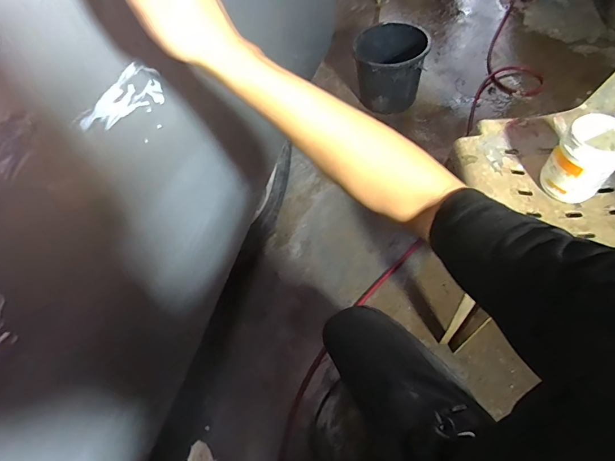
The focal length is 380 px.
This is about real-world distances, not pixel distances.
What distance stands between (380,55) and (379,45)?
0.048m

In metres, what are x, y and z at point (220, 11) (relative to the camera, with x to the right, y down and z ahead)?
(-0.072, -0.181, 0.318)

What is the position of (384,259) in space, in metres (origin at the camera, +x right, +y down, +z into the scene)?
(0.217, 0.082, 1.050)

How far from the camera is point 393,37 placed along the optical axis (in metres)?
1.373

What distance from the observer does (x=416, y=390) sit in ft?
1.956

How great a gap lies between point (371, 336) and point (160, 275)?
0.376 metres

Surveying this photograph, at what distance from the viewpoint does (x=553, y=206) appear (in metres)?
0.697

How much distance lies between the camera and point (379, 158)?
0.354 m

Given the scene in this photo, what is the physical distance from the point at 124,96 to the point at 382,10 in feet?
6.227

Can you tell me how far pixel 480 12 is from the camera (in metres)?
1.933

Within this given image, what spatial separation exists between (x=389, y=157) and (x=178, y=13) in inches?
8.20

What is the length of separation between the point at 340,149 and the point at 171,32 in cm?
16.4

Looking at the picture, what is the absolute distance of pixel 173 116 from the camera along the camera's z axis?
474 millimetres

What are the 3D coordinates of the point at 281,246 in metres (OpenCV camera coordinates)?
(-0.078, 0.051, 1.195)

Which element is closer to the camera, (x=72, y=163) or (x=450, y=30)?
(x=72, y=163)

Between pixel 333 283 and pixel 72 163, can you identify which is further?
pixel 333 283

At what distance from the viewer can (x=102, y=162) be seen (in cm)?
39.5

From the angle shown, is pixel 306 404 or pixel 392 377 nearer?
pixel 392 377

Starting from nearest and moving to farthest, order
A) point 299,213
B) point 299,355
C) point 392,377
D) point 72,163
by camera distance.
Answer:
point 72,163
point 392,377
point 299,355
point 299,213

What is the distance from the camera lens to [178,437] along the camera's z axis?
2.962 feet

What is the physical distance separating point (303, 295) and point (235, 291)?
18.8 cm

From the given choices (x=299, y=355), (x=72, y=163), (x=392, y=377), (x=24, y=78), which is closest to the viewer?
(x=24, y=78)

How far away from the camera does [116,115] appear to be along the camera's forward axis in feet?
1.314
